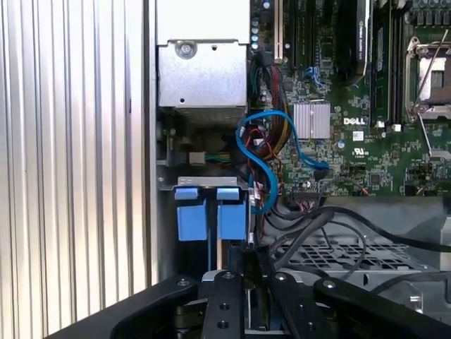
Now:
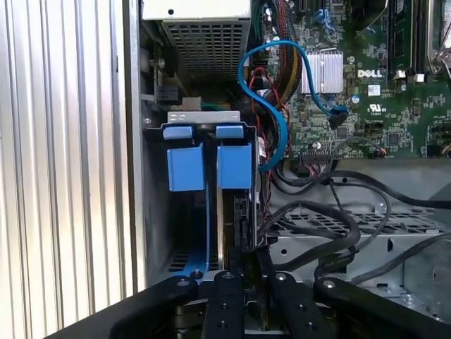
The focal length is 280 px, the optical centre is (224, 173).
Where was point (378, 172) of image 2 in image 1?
[362, 206]
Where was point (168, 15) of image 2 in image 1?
[180, 103]
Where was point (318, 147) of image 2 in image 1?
[308, 185]
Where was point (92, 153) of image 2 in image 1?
[106, 186]
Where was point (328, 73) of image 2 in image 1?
[316, 121]
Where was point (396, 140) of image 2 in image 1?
[377, 180]
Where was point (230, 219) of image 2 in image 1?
[227, 263]
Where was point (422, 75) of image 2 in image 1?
[399, 126]
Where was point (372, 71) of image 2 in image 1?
[356, 119]
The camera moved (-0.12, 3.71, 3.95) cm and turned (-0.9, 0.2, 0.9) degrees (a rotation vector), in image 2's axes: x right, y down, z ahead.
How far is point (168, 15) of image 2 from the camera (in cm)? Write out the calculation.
In image 1: (180, 103)
Lens distortion: small
Corrected for the turn = (180, 103) rotated by (0.9, -0.2, -0.9) degrees = (178, 99)
Shift in y = 99 - 15 = 84 px
Pixels from centre = 99 - 173 = -74 px
Depth = (focal length · move down - pixels from centre · move ahead) / shift = (280 · 3.71 - (-74) · 3.95) / 84 = (1038.8 - (-292.3)) / 84 = 1331.1 / 84 = 15.8 cm
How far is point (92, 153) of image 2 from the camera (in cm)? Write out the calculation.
In image 1: (106, 186)
Lens distortion: small
Corrected for the turn = (106, 186) rotated by (0.9, -0.2, -0.9) degrees = (105, 183)
Shift in y = 183 - 153 = 30 px
Pixels from centre = 183 - 173 = 10 px
Depth = (focal length · move down - pixels from centre · move ahead) / shift = (280 · 3.71 - 10 · 3.95) / 30 = (1038.8 - 39.5) / 30 = 999.3 / 30 = 33.3 cm
